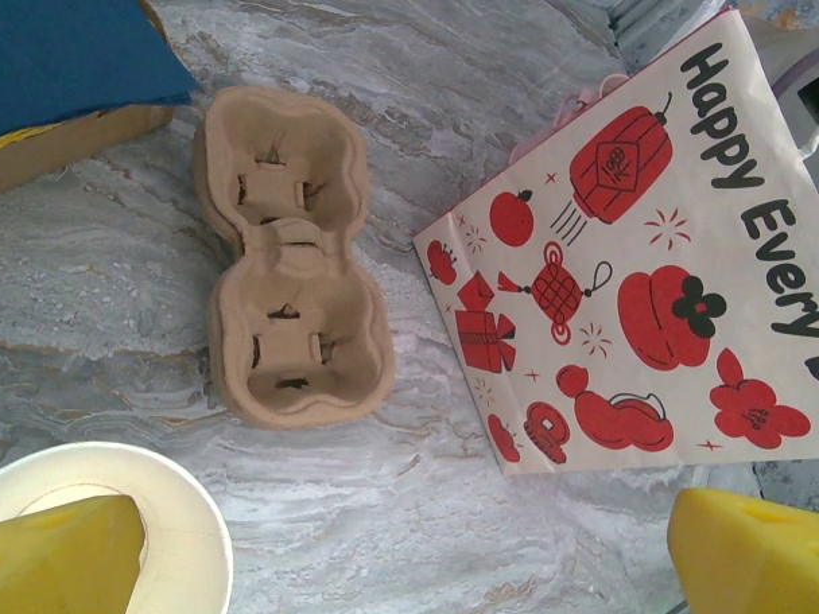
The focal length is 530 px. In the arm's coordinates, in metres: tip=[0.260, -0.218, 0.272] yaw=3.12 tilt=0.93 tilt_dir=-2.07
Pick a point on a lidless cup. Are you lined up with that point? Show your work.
Lidless cup: at (159, 525)
Where the gripper would land, going straight down: (236, 517)
Offset right in the picture ≈ -0.013 m
Offset up in the picture ≈ -0.004 m
Picture right, in the arm's axes = (cos(yaw), sin(yaw)) = (cos(3.12), sin(3.12)) = (-1.000, 0.022)
Picture up, in the arm's axes = (-sin(yaw), cos(yaw)) = (-0.022, -1.000)
Move = offset right · picture right + offset up · picture up = -0.013 · (-1.000, 0.022) + (-0.004) · (-0.022, -1.000) = (0.013, 0.004) m
New position = tip + move = (0.260, -0.218) + (0.013, 0.004) = (0.273, -0.214) m
Length of the move = √(0.013² + 0.004²) = 0.014 m
Lined up (within 0.02 m)? 0.014 < 0.02, so yes
